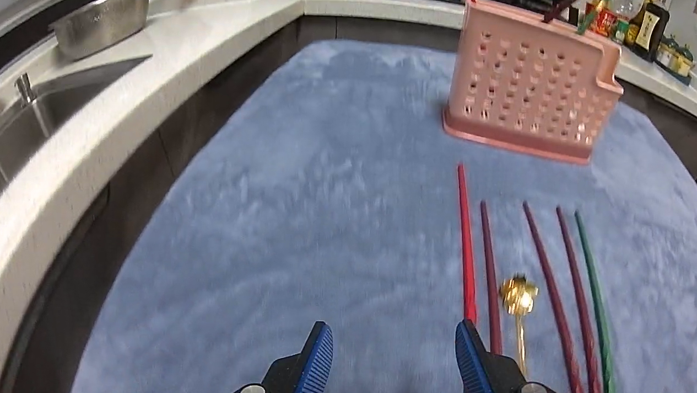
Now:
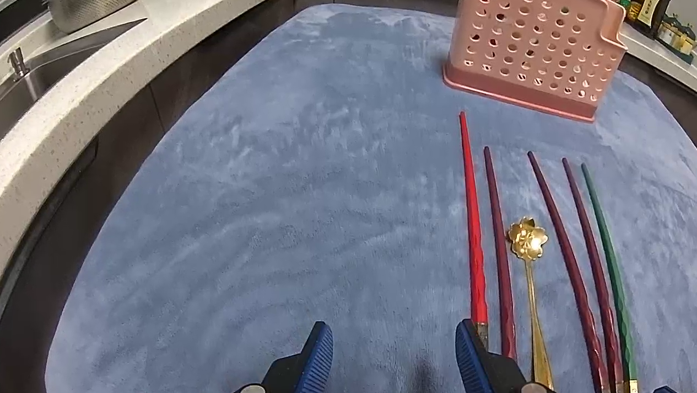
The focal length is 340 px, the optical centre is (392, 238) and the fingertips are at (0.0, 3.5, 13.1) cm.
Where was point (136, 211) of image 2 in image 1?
[151, 262]
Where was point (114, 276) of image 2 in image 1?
[134, 325]
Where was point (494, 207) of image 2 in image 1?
[488, 262]
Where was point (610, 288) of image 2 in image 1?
[597, 336]
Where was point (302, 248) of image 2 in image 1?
[311, 307]
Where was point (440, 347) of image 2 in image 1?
out of view
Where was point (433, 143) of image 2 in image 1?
[432, 197]
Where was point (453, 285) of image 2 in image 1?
[448, 340]
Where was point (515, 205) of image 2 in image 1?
[508, 259]
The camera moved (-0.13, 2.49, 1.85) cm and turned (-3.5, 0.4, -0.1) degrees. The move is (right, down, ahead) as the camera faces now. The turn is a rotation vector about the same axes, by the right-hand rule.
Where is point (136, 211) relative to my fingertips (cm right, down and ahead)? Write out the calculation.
Same point in image 1: (151, 262)
Lens distortion: too large to triangulate
Estimated depth ~ 19.9 cm
Right of the camera ~ -19.0 cm
Down from the camera ~ -2.1 cm
Offset = (right, down, depth) - fingertips = (-19.0, -2.1, 19.9) - (0.0, 3.5, 13.1) = (-19.0, -5.6, 6.8) cm
Would the fingertips close on that exact spot? no
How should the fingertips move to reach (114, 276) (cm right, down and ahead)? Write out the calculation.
Same point in image 1: (134, 325)
Lens distortion: too large to triangulate
Estimated depth ~ 16.7 cm
Right of the camera ~ -18.3 cm
Down from the camera ~ 2.5 cm
Offset = (right, down, depth) - fingertips = (-18.3, 2.5, 16.7) - (0.0, 3.5, 13.1) = (-18.3, -1.0, 3.6) cm
Would the fingertips close on that exact spot? no
